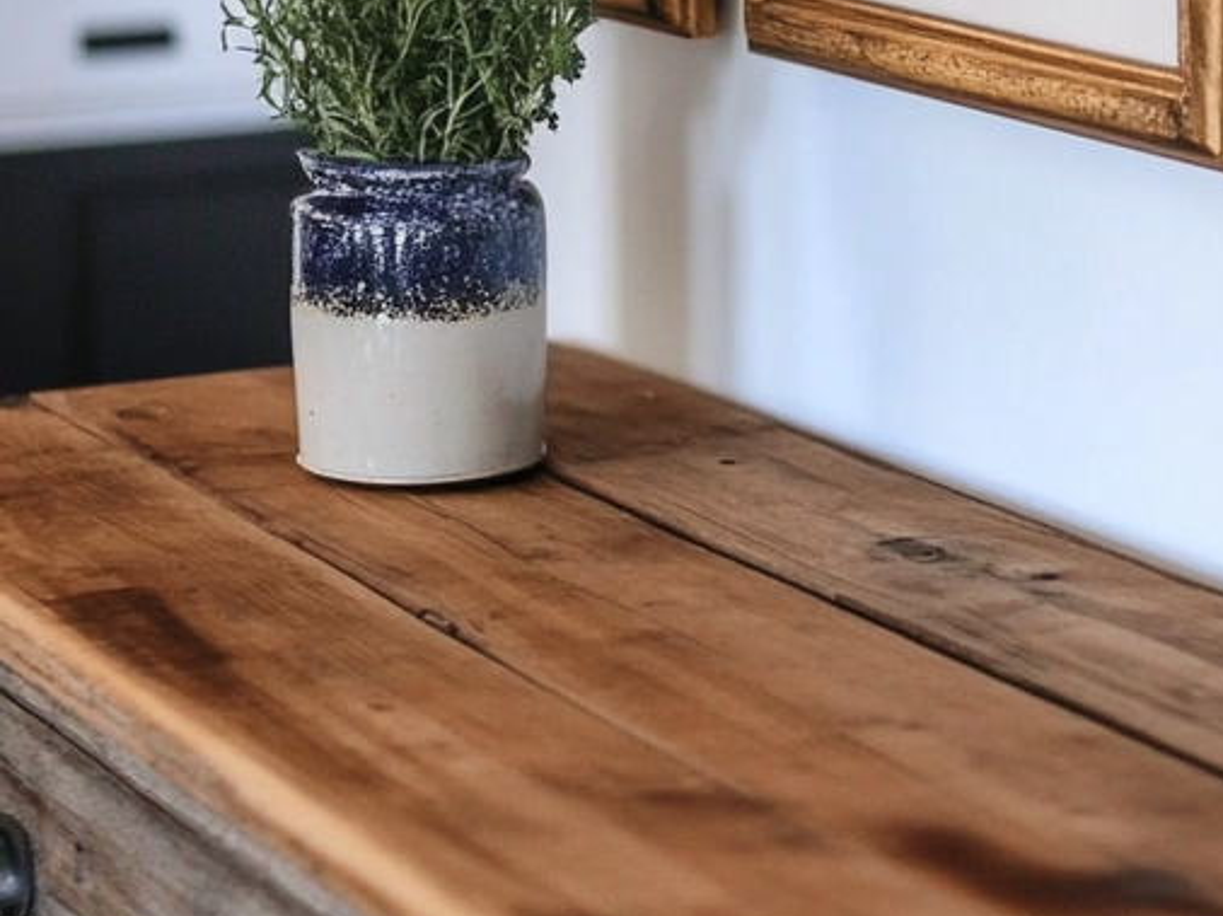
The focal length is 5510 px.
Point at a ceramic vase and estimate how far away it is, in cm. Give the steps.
Pixel: (416, 320)
Edges: (414, 167), (424, 479)
Size in the image = sqrt((424 - 414)^2 + (479 - 167)^2) = 312 px
True size: about 13.6 cm
Distance from the camera = focal length * true size / size in the image = 5510 * 13.6 / 312 = 240.2 cm
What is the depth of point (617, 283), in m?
2.79
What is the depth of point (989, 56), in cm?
237.7
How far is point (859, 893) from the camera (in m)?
1.89
